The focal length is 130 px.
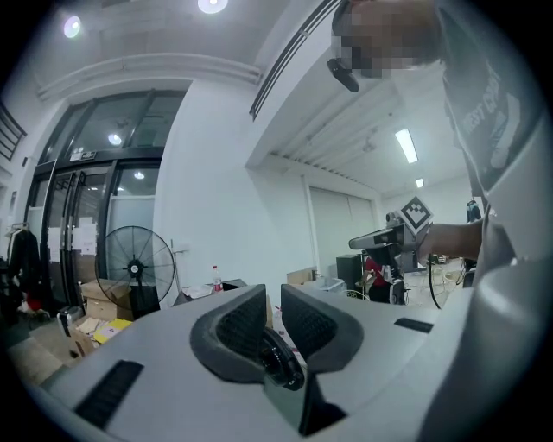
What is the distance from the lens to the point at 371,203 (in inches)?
152.87

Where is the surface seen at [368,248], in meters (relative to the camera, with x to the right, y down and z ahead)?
(0.194, 0.055, 0.235)

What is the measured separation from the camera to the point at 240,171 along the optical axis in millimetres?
1759

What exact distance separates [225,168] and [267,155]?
2.194ft

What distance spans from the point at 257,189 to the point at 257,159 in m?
0.425

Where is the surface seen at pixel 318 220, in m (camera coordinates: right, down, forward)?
(0.849, -0.027, 2.486)

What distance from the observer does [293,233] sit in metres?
2.012

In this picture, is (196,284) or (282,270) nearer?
(196,284)

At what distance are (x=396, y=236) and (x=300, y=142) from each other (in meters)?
1.969

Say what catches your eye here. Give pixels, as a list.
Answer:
- door (85, 223)

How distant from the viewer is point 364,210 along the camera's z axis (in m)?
3.592

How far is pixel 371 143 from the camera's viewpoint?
1235 mm

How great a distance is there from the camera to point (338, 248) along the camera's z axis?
2655 mm

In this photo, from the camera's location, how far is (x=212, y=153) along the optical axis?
159.5 centimetres

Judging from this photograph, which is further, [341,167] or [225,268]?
[341,167]

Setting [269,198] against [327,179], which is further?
[327,179]

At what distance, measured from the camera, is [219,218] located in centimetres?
153.1

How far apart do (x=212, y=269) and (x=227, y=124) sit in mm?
2186
